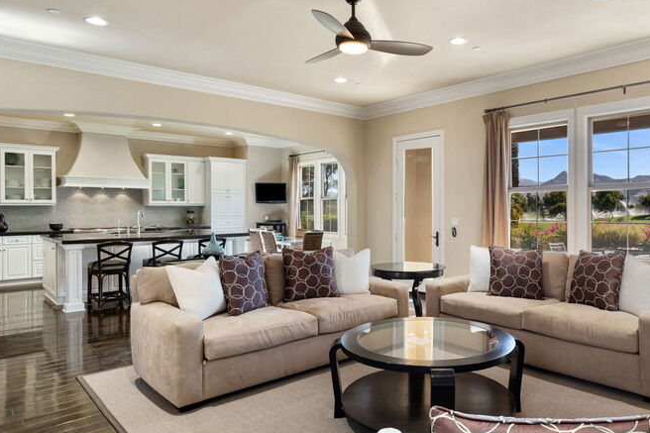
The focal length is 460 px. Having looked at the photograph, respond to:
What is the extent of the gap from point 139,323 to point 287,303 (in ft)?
3.64

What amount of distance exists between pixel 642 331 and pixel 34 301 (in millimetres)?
7452

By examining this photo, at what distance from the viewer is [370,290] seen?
4.45m

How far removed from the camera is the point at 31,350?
478 cm

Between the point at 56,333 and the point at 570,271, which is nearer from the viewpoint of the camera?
the point at 570,271

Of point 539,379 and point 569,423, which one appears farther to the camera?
point 539,379

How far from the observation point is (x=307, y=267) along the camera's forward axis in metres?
4.20

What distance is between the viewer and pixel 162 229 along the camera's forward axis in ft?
31.4

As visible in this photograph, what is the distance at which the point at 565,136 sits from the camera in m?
4.82

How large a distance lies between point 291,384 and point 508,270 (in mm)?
2124

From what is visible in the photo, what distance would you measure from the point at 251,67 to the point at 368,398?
3.93 m

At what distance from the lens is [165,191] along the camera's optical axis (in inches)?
393

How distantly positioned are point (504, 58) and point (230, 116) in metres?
3.44

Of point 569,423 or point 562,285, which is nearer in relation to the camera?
point 569,423

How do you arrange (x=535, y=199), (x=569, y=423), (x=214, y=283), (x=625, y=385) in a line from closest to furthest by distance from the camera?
(x=569, y=423), (x=625, y=385), (x=214, y=283), (x=535, y=199)

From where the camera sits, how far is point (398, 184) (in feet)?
22.4

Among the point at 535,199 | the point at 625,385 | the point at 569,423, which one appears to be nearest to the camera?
the point at 569,423

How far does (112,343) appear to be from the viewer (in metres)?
4.91

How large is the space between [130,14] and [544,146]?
428 cm

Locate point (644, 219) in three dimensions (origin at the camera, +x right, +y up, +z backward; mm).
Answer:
(3174, -30, -4179)

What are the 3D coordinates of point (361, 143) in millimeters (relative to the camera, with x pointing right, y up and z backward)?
(625, 1182, -7458)

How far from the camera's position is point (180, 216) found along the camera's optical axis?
10443 mm

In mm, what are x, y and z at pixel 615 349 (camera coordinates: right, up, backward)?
(2016, -922, -2956)
